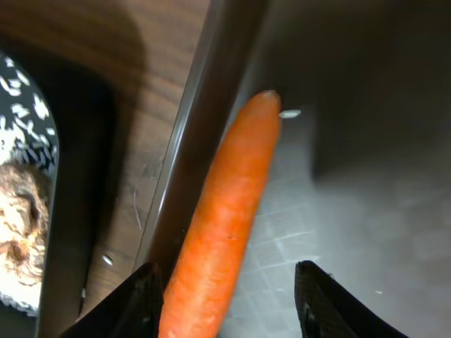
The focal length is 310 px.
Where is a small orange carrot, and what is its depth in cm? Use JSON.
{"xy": [199, 291], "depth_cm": 10.8}
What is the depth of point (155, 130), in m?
0.125
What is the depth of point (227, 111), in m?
0.113
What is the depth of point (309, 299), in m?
0.079
